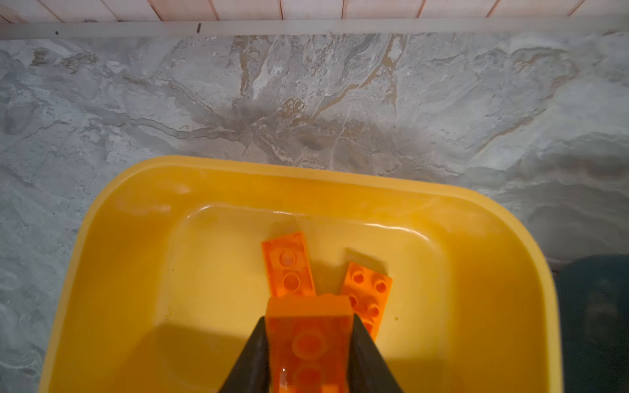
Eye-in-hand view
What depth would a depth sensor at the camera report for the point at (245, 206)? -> 18 cm.
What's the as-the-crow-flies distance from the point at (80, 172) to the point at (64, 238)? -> 6 cm.
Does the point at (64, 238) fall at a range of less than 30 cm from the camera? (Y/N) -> Y.
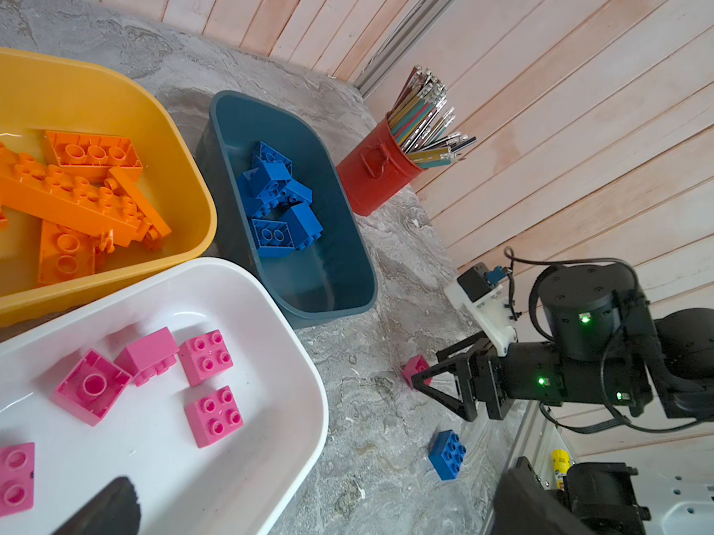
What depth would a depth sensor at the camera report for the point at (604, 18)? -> 66 cm.
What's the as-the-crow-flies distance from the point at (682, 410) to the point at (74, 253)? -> 48 cm.
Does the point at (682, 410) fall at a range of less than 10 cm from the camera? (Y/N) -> N.
